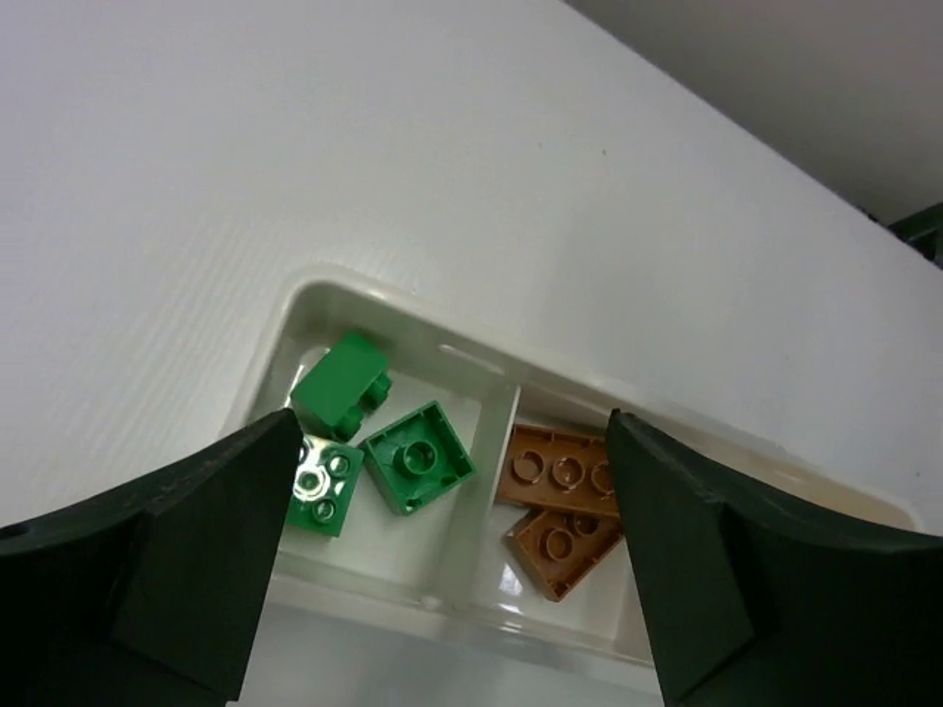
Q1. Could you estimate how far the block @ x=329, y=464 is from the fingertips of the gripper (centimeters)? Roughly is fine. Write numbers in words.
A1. Seven centimetres.

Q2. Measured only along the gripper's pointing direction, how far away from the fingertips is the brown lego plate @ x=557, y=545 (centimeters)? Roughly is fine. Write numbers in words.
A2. One centimetre.

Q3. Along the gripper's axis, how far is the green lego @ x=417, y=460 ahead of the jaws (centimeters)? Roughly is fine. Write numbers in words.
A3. Three centimetres.

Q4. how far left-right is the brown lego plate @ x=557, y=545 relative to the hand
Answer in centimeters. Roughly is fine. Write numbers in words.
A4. Right four centimetres.

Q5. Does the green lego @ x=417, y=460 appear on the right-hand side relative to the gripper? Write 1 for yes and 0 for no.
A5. 0

